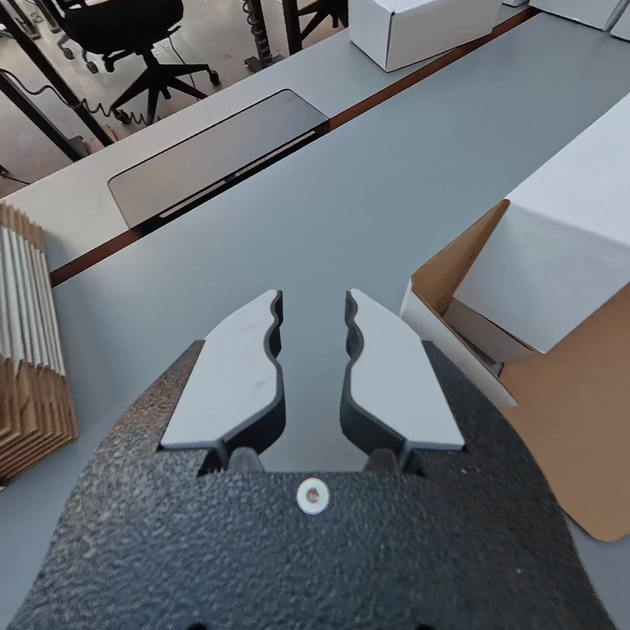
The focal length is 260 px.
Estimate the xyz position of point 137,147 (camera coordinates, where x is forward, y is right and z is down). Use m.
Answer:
(0.329, -0.221, -0.208)

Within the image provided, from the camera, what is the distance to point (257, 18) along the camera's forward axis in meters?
1.397

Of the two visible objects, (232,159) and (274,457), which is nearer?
(274,457)

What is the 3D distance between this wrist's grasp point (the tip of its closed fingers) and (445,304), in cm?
8.9

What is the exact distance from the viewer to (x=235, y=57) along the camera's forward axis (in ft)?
6.016

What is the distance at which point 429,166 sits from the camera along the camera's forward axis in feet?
0.865

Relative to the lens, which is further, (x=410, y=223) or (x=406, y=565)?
(x=410, y=223)

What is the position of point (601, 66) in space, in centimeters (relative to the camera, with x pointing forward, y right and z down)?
(29.5, 32.0, -27.8)

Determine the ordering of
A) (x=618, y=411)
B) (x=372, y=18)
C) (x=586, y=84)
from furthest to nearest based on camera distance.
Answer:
1. (x=372, y=18)
2. (x=586, y=84)
3. (x=618, y=411)

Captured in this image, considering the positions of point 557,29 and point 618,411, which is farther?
point 557,29

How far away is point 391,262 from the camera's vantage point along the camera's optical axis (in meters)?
0.224

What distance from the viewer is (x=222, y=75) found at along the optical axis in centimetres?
176.5

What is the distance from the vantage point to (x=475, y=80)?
31.1 centimetres

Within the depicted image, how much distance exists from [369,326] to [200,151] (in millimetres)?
331

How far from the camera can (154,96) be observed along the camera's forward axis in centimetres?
146.9

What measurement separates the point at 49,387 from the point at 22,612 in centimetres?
20.9

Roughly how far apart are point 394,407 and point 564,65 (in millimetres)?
471

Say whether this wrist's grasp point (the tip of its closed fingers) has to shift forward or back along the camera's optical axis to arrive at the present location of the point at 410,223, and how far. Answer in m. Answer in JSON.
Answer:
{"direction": "forward", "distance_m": 0.095}

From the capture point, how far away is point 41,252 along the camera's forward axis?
0.265 metres

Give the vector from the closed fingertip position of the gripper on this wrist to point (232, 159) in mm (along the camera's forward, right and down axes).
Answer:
(158, -94, -166)

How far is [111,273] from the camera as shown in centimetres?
25.1

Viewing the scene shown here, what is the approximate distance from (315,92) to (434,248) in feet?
0.899

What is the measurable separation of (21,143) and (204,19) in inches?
66.34

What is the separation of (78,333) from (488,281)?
1.012 ft

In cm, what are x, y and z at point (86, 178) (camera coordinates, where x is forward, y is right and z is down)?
(31.5, -27.3, -16.3)

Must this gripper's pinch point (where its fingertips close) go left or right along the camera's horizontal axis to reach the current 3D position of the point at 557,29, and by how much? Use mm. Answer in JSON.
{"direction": "right", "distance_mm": 306}

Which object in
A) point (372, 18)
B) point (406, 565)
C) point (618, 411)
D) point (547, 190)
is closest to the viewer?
point (406, 565)
